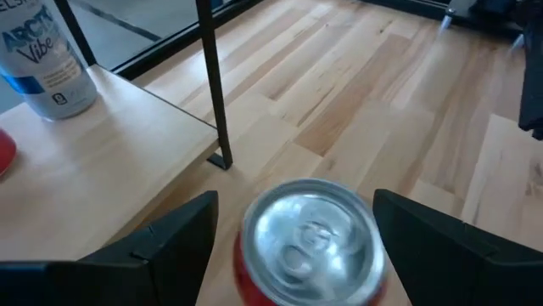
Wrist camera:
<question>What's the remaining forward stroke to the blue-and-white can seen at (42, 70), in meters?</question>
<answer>0.134 meters</answer>
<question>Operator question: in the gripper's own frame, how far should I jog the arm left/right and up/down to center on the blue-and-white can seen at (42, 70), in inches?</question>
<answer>left by 7.8 inches; up by 1.7 inches</answer>
